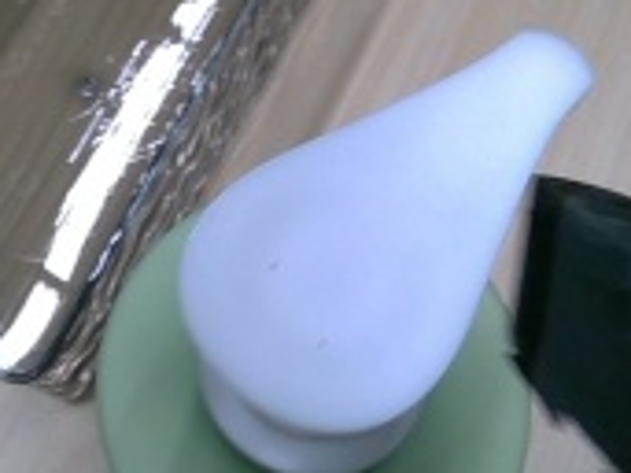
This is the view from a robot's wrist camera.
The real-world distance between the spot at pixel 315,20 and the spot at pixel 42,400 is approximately two hundred thirteen millimetres.
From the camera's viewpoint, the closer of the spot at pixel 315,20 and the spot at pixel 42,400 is the spot at pixel 42,400.
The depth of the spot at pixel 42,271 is three hundred forty millimetres.
